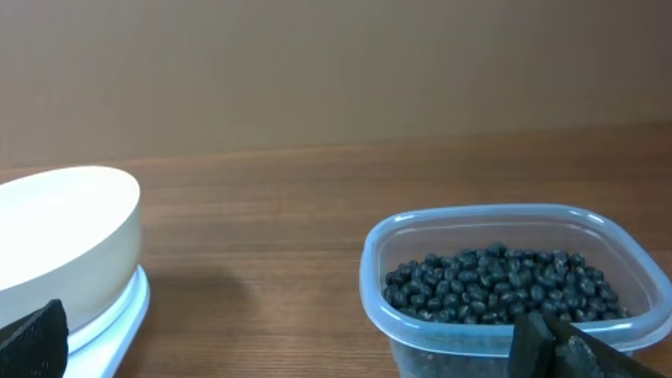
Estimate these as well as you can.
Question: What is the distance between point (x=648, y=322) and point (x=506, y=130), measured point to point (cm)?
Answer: 40.7 cm

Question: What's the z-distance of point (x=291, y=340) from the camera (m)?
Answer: 0.343 m

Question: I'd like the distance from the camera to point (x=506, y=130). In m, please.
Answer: 0.618 m

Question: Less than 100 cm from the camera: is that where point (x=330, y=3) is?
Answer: Yes

